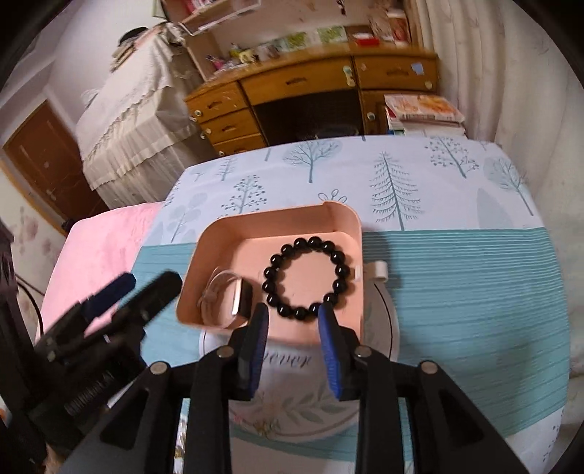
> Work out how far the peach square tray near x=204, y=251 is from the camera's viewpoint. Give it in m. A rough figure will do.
Its depth is about 0.24 metres.
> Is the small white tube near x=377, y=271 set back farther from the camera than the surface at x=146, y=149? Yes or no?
No
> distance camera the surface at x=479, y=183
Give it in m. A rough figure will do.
About 0.22 metres from the camera.
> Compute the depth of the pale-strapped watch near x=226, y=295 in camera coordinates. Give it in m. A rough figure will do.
I'd estimate 0.24 metres.
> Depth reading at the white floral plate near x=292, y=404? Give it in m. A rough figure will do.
Roughly 0.17 metres.
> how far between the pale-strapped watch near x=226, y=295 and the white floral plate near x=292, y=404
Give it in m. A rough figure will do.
0.14 metres or so.
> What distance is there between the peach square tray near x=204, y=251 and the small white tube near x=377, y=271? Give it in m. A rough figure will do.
Approximately 0.19 metres.
